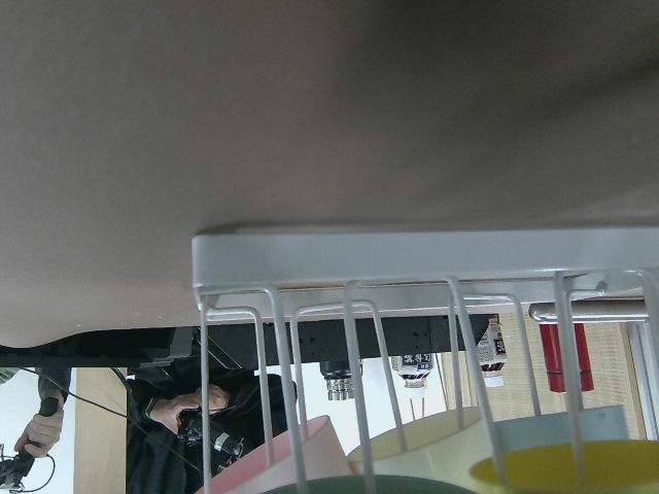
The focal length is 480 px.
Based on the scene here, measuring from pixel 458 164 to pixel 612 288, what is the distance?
8.85 inches

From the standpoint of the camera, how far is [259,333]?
0.762 ft

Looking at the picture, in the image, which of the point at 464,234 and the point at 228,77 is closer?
the point at 228,77

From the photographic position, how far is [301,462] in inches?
6.01

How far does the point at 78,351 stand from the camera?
1.577ft

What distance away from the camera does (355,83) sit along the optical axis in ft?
0.22

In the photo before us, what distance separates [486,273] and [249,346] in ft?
1.32

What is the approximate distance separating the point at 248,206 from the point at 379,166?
3.6 cm

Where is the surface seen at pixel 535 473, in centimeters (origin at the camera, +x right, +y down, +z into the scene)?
(7.8, 8.5, 18.1)

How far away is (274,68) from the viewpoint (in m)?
0.06

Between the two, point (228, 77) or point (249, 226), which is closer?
point (228, 77)

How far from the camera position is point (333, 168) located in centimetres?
9.6

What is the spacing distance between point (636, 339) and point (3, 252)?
973 mm

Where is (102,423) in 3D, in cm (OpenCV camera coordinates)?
(-45.1, 34.4, 94.7)

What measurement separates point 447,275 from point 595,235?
56 mm

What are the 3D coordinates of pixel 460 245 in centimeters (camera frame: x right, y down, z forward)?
(4.1, -0.1, 14.9)

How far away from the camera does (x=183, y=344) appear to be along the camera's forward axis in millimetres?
537

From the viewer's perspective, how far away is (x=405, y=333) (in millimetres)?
600

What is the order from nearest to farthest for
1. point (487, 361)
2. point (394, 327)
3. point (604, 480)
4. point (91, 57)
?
point (91, 57) < point (604, 480) < point (394, 327) < point (487, 361)

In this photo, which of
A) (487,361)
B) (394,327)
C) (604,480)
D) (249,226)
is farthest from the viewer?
(487,361)

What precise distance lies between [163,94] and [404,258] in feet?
0.31

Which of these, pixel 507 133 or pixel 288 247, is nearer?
pixel 507 133

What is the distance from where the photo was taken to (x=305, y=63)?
6.0 centimetres
